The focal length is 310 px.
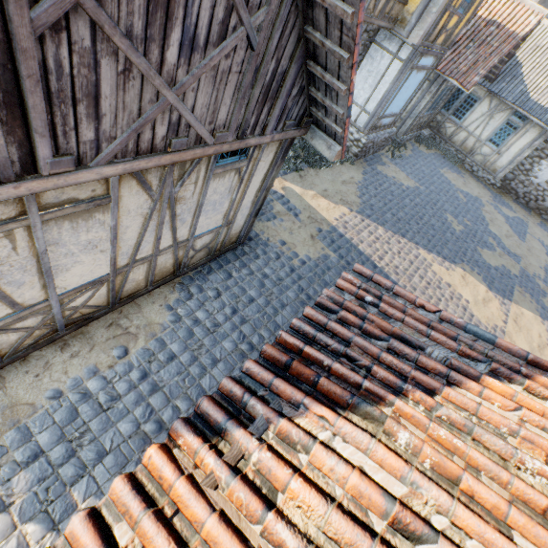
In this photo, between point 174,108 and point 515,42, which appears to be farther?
point 515,42

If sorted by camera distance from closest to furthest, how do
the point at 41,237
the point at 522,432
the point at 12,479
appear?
the point at 522,432, the point at 41,237, the point at 12,479

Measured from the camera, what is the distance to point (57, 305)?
12.7 ft

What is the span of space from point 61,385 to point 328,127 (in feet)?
17.3

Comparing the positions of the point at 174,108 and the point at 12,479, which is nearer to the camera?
the point at 174,108

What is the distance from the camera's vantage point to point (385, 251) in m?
9.48

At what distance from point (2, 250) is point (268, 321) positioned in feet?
14.2

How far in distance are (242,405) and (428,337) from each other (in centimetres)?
162

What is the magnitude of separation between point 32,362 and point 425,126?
20.8 meters

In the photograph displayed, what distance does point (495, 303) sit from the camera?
1018cm

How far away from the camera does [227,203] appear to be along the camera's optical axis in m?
5.28

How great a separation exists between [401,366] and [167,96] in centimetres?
284

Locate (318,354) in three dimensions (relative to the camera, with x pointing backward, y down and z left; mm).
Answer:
(-2190, 573, -317)

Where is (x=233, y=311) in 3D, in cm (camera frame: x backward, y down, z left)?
(-598, 74, 80)

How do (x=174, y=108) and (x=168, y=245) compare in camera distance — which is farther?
(x=168, y=245)

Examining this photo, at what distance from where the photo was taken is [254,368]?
6.64 feet

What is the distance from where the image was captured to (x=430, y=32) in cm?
972

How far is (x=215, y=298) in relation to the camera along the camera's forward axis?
5986 millimetres

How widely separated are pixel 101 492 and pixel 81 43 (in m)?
4.57

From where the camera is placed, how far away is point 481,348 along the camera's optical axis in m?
2.51

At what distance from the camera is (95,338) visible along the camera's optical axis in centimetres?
466

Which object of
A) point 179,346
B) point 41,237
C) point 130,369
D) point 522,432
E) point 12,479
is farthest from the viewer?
point 179,346

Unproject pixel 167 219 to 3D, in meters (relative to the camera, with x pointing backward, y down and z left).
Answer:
(-4.34, -0.78, 1.53)
